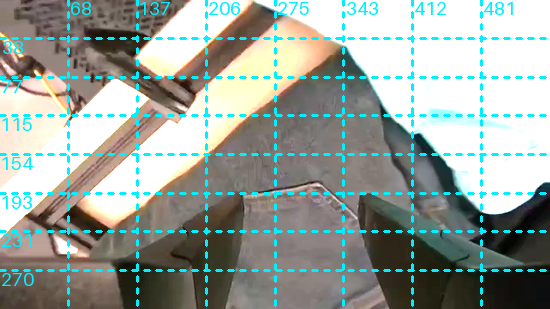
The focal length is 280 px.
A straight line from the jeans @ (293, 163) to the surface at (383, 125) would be 6.9 cm long.
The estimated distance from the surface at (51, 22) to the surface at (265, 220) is 43.8 cm.
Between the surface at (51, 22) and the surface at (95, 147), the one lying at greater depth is the surface at (51, 22).
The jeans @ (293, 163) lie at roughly 19.5 cm from the camera.
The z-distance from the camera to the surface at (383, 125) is 19.5 cm.
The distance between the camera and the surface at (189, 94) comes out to 19.7 cm.
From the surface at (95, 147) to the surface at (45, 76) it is 100.5 cm.
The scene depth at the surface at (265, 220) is 20.8 cm.
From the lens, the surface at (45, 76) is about 93.3 cm away.
